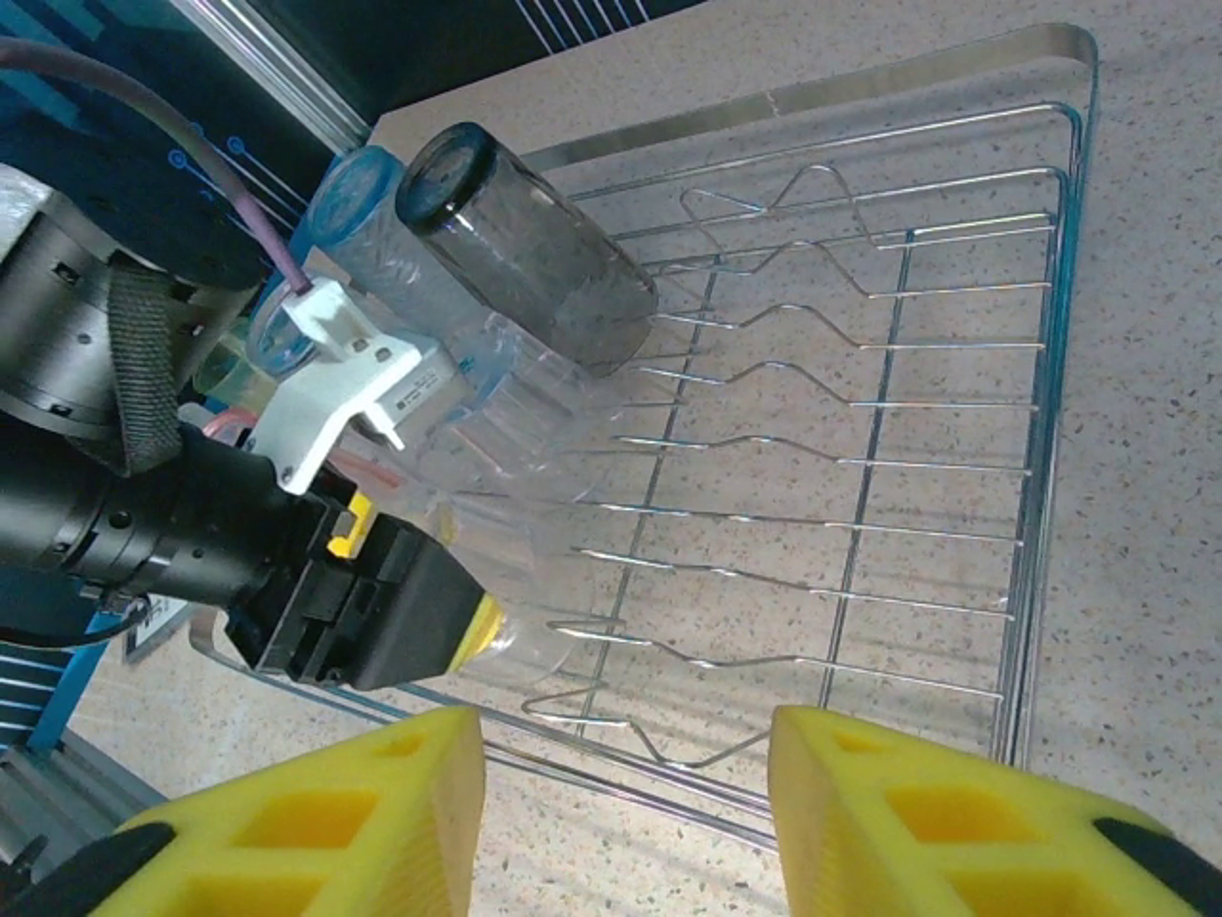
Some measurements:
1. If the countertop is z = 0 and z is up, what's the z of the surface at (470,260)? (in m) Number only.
0.136
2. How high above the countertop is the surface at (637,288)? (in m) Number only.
0.045
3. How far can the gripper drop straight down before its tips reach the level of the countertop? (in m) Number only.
0.246
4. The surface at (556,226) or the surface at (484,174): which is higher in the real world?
surface at (484,174)
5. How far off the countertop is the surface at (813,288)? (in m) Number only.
0.000
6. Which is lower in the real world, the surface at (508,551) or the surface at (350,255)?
surface at (508,551)
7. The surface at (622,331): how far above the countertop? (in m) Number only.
0.041
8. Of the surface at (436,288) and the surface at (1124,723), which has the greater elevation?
surface at (436,288)
